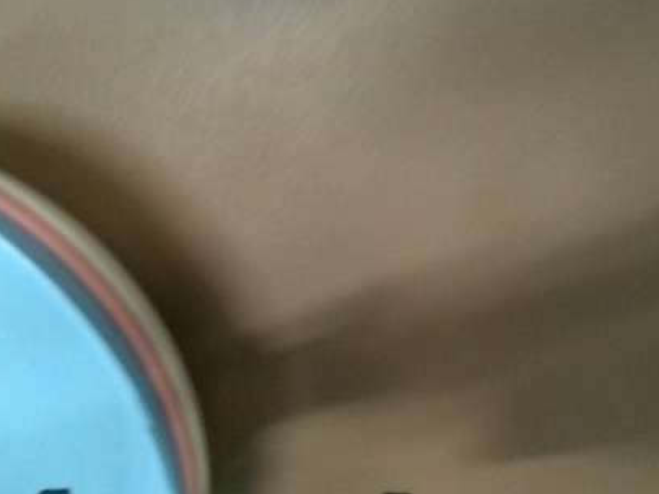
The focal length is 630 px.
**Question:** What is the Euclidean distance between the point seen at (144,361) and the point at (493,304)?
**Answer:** Somewhere around 95 millimetres.

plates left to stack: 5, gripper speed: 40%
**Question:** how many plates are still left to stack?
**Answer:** there are 5 plates left to stack.

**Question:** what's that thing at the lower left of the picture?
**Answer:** it looks like a round plate or shallow dish, partly cut off by the edge of the photo.

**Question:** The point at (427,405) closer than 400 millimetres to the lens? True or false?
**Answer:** True

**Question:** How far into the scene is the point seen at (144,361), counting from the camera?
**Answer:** The depth is 164 millimetres.

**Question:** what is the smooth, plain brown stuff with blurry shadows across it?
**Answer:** it looks like a tabletop or some similar flat surface.

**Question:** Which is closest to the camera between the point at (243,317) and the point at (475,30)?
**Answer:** It looks like the point at (475,30) is nearer.

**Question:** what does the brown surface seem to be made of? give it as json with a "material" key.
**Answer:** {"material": "possibly wood, but it's too blurry to be sure"}

